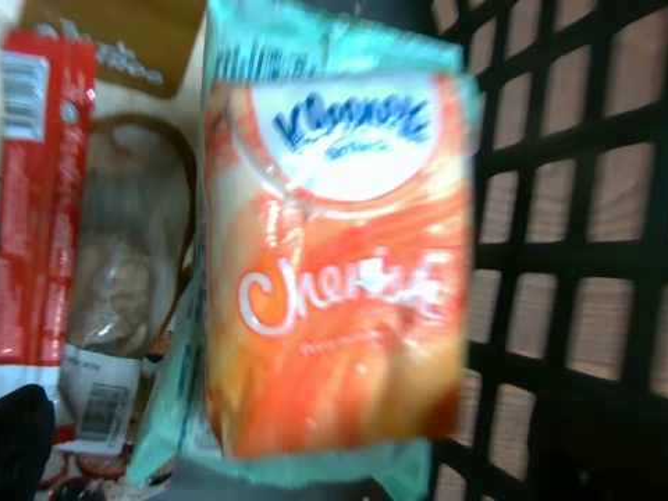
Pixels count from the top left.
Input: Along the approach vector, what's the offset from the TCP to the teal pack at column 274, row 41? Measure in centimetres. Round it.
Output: 5 centimetres
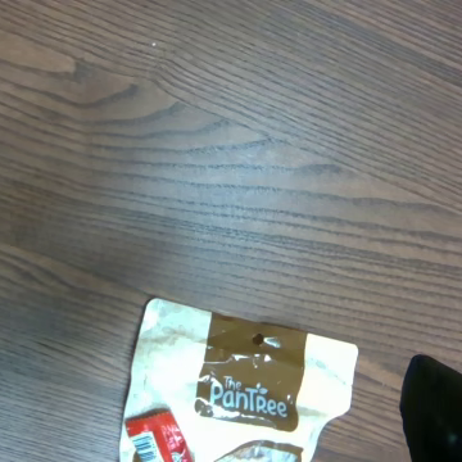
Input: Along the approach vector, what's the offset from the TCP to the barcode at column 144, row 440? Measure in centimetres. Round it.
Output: 11 centimetres
